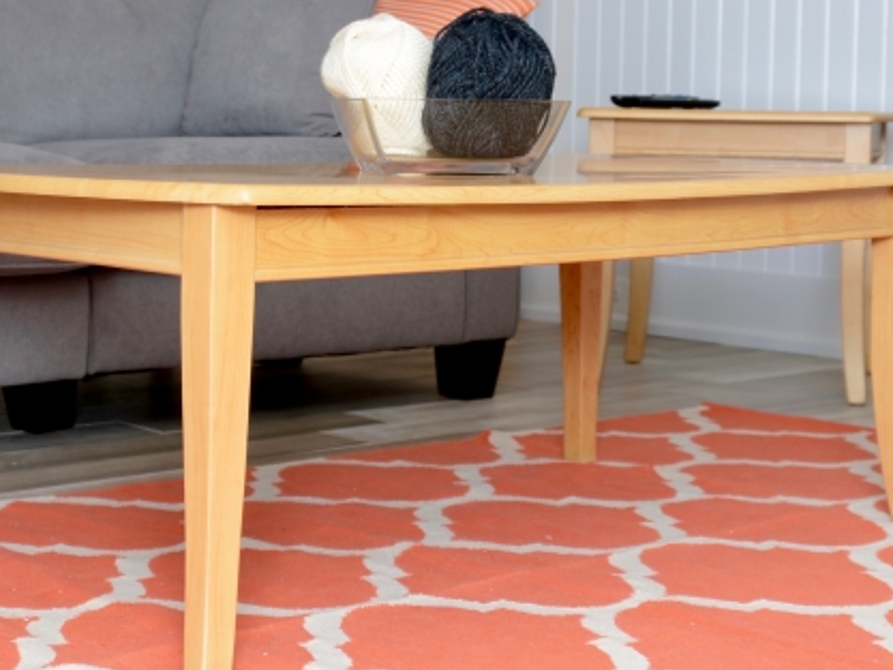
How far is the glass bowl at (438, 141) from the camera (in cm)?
214.8
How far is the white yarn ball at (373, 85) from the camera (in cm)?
213.5
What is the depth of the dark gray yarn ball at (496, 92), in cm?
213.1
